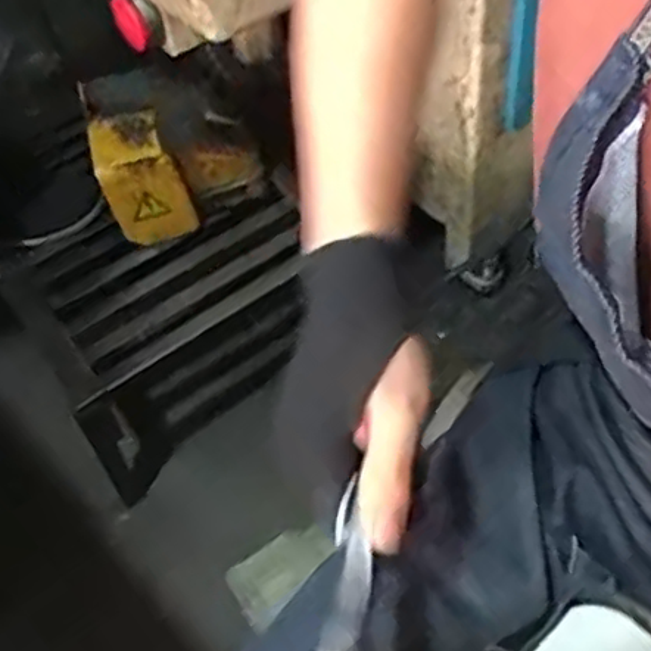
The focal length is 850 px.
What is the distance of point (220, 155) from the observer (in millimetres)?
1199

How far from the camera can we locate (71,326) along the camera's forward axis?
1.161 m

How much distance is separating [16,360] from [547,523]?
87.0cm

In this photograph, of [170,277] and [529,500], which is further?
[170,277]

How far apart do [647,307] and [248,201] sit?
96.0 centimetres

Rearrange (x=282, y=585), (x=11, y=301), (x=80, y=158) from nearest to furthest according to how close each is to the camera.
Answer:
(x=282, y=585) → (x=11, y=301) → (x=80, y=158)

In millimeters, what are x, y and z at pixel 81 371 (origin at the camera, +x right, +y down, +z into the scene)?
(-322, 61, 1123)

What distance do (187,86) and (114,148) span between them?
155mm

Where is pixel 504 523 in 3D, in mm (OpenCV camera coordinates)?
(94, 104, 444)

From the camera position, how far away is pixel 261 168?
4.025ft

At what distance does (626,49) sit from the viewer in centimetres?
26.3

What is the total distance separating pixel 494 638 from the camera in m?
0.397

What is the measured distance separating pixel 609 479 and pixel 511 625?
9.6cm

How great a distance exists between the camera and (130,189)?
1152 mm

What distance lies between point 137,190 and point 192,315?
7.33 inches

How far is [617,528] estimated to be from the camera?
16.93 inches

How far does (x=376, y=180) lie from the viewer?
40.3cm

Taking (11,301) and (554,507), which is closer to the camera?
(554,507)

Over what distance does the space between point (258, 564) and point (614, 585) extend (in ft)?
1.010

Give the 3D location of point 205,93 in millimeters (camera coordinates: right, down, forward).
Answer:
(-174, -336, 1226)

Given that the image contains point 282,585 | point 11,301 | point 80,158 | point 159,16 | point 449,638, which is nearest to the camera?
point 449,638

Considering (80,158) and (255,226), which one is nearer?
(255,226)

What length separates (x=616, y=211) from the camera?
281 millimetres
